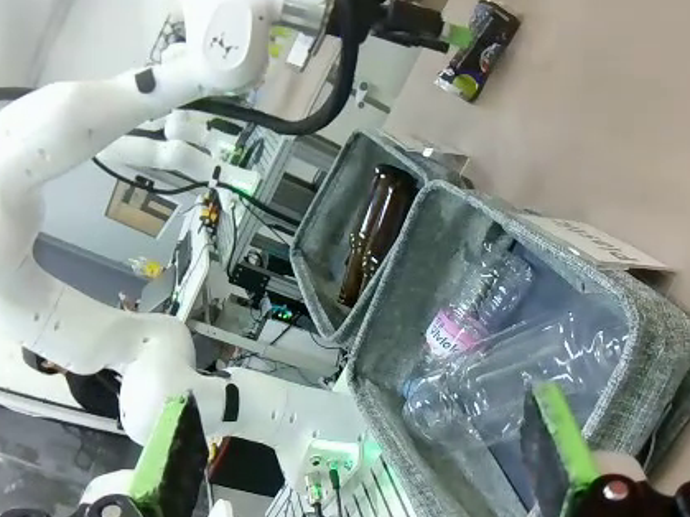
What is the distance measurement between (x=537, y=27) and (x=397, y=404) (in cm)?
46.9

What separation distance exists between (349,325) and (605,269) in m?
0.34

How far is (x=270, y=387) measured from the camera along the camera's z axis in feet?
3.04

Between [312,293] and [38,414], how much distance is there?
344.4 cm

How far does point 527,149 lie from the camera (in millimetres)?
603

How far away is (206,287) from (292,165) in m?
0.62

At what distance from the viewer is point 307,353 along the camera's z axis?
2.76 m

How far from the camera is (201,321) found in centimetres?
240.9

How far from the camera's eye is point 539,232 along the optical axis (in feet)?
1.30

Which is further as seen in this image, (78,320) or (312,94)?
(312,94)

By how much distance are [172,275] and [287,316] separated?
69.4 centimetres

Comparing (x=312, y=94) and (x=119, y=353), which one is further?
(x=312, y=94)

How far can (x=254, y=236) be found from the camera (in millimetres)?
2293

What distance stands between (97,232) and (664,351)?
557.3 cm

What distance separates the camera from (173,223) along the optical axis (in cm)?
312.7

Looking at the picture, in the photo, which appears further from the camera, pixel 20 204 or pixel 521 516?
pixel 20 204

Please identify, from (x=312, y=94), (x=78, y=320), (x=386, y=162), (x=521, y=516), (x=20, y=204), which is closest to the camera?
(x=521, y=516)

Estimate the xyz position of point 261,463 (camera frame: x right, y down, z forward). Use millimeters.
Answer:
(-368, 902, 2512)

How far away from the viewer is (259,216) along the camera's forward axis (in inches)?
85.65

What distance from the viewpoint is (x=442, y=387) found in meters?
0.58

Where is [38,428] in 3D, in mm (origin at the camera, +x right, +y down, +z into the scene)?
(-1971, 1108, 3409)

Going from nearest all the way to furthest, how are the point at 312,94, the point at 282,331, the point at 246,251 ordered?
the point at 312,94
the point at 246,251
the point at 282,331

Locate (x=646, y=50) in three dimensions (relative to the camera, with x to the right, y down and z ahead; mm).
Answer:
(278, -191, 480)
